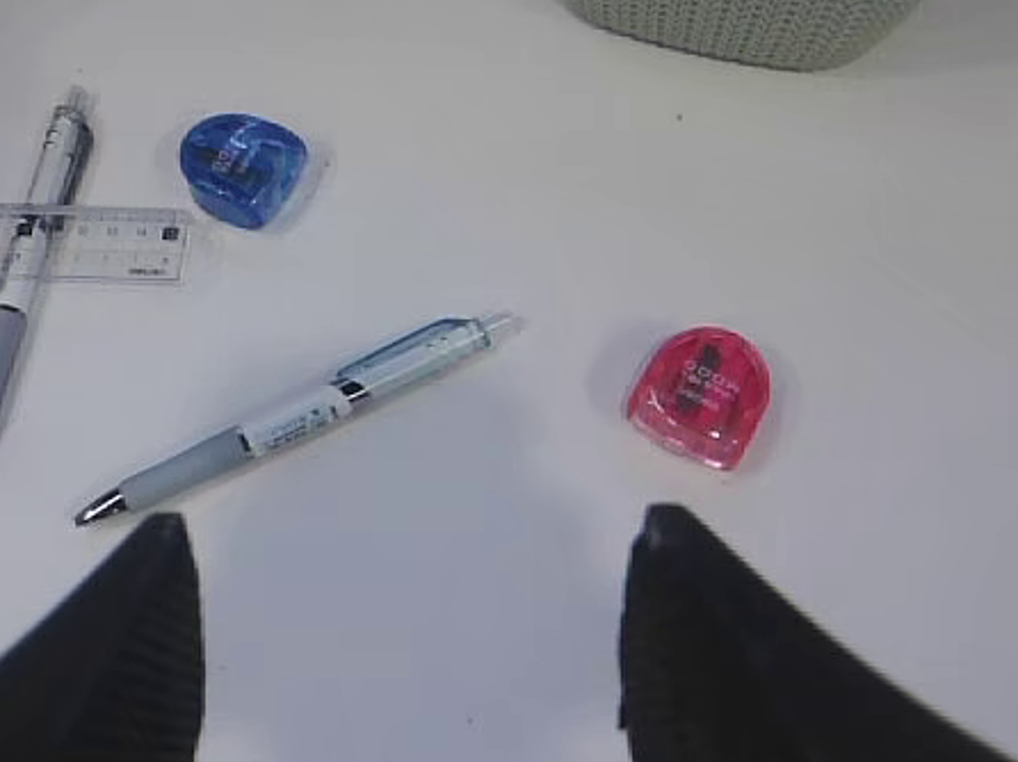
**After turning the image a quarter turn clockwise, would the blue pencil sharpener at (240, 160) sit above or below the pen at (423, 354)?**
above

**After a pan to centre the blue pencil sharpener at (240, 160) that goes twice as far as needed, on which side of centre does the blue pencil sharpener at (240, 160) end up, left or right?**
right

